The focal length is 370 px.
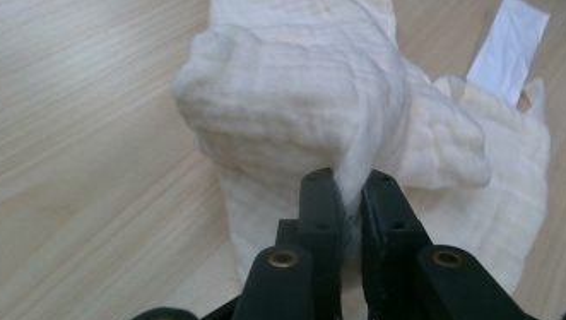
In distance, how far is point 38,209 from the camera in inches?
5.54

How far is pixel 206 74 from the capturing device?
0.110 m

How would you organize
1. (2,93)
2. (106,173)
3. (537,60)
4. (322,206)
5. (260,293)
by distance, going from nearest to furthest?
(260,293)
(322,206)
(106,173)
(2,93)
(537,60)

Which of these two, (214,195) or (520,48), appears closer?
(214,195)

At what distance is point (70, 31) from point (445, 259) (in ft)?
0.676

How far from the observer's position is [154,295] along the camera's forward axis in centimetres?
12.5

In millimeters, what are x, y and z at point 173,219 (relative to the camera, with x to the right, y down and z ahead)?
(-40, 22, 140)

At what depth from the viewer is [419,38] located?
0.685 ft

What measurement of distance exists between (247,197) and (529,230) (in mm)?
115

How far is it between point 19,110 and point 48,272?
78 millimetres

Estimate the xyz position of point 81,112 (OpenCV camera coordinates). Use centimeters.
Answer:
(-8.7, -2.0, 16.7)

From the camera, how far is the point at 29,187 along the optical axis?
0.146 m

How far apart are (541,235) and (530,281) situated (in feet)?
0.072

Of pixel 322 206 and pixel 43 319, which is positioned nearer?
pixel 322 206

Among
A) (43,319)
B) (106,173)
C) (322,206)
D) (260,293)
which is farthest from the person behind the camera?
(106,173)

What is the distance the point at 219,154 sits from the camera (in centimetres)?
11.8

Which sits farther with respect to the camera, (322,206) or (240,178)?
(240,178)

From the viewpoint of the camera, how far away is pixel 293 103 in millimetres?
102

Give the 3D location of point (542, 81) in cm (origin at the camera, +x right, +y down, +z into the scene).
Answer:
(14.2, -4.3, 19.4)

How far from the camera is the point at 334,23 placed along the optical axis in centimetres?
16.8

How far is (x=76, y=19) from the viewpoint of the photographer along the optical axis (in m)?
0.202

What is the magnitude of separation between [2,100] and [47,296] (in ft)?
0.311

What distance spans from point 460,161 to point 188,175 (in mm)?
103
